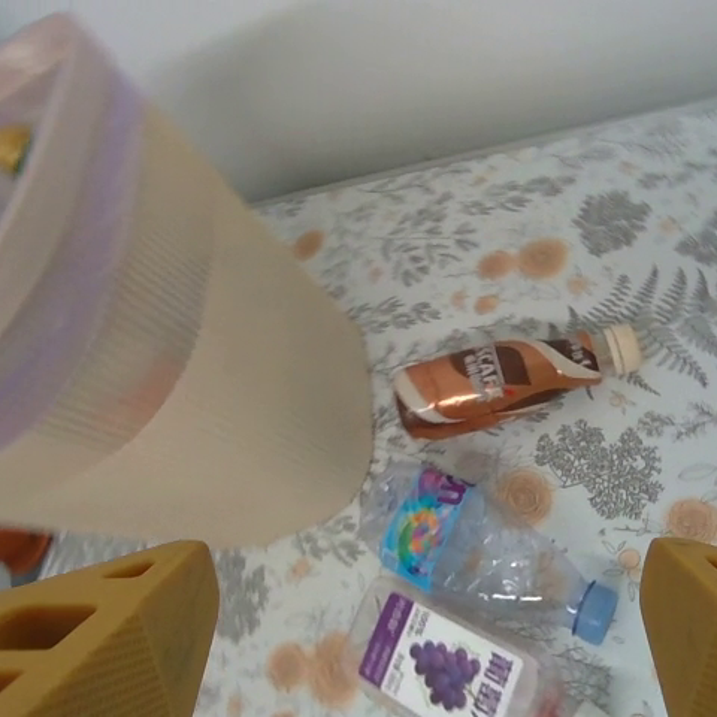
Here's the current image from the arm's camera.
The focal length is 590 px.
**Question:** Quick one: lateral offset from the jaws to the brown bottle located at x=502, y=383?
**Answer:** 1.9 inches to the right

**Question:** Looking down the gripper's axis, how far ahead of the tips is the brown bottle located at x=502, y=383?
**Answer:** around 10.4 inches

